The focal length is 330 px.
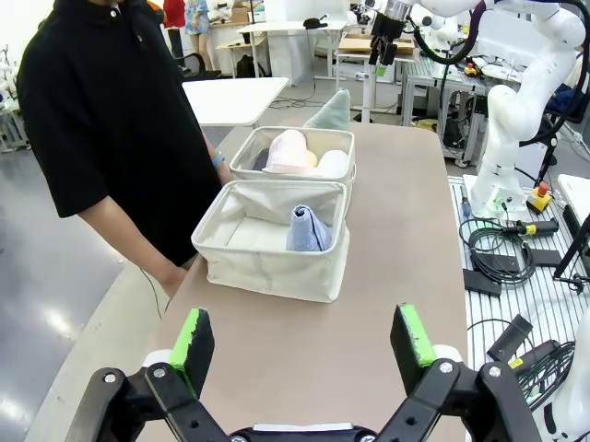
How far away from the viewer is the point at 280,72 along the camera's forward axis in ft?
13.002

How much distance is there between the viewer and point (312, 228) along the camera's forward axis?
566 mm

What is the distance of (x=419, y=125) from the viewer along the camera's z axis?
8.192 feet

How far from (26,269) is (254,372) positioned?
2.476m

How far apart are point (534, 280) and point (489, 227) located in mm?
229

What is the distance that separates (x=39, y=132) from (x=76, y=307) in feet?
5.593

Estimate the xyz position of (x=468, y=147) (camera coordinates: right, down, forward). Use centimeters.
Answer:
(138.8, -60.8, 235.0)

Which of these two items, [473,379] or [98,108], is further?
[98,108]

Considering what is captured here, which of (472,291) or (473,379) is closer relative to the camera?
(473,379)

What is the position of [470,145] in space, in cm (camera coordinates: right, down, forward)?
(139.5, -62.6, 232.8)

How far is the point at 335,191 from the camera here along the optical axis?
705 mm

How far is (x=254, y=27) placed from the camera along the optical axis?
3216 mm

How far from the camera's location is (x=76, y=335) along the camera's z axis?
1.579 meters

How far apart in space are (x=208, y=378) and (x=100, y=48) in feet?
2.111

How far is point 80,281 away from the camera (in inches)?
74.29

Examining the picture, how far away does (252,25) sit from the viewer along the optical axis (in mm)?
3335

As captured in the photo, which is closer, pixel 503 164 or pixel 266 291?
pixel 266 291

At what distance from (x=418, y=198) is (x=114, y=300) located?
175.7 cm

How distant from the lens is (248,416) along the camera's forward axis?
479mm

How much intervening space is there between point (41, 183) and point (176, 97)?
3.330 meters

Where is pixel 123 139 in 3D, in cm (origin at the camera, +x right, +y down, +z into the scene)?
(-34.2, -17.2, 60.0)

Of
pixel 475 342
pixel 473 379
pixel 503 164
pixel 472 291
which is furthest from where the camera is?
pixel 503 164

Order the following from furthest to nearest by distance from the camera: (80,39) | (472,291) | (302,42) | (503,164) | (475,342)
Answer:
(302,42) > (503,164) > (472,291) > (475,342) > (80,39)
